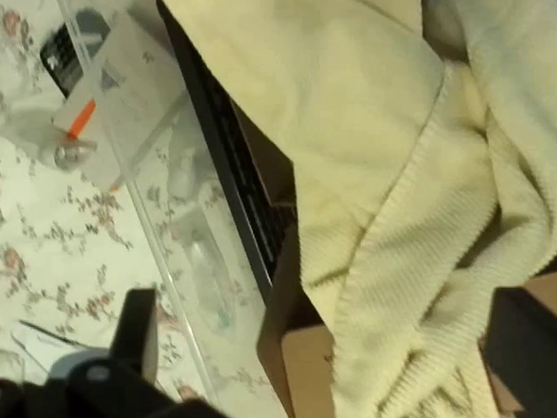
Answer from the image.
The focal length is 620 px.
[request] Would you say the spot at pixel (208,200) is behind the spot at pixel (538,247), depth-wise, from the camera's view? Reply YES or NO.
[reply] YES.
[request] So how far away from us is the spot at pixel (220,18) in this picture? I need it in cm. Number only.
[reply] 48.8
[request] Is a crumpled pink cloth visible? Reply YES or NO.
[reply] NO.
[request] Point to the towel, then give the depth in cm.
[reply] (382,156), 49.6cm
